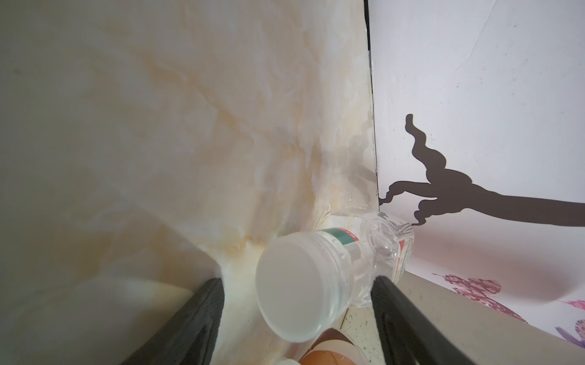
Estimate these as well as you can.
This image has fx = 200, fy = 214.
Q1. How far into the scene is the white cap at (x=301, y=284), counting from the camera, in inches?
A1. The white cap at (x=301, y=284) sits about 3.3 inches away.

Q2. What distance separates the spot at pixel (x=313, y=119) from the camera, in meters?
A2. Its depth is about 0.127 meters.

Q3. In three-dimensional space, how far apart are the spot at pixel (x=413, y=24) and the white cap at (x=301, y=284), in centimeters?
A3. Best guess: 20.9 centimeters.

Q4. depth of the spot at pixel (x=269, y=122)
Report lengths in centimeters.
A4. 9.9 centimeters from the camera.

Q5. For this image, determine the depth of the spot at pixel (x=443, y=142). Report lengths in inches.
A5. Approximately 9.5 inches.

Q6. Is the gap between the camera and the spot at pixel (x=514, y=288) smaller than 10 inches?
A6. No.

